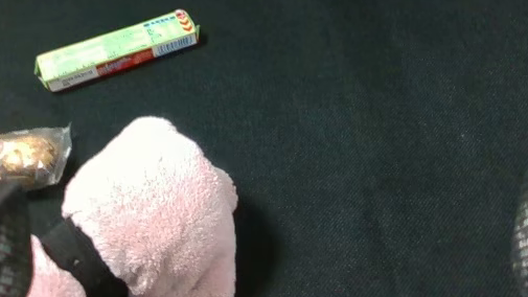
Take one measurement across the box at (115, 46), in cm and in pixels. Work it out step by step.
Actual size ~ 3.4 cm
Opposite edges: (110, 31), (123, 69)
Size in pixels = sqrt((123 - 110)**2 + (69 - 31)**2) = 40 px
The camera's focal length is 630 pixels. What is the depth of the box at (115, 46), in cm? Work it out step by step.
Distance from the camera = focal length * actual size / size in pixels = 630 * 3.4 / 40 = 53.5 cm
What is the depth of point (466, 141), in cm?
45.4
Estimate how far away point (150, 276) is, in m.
0.348
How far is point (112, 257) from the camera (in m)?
0.345
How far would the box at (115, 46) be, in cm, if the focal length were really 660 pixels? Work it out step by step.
Distance from the camera = focal length * actual size / size in pixels = 660 * 3.4 / 40 = 56.1 cm
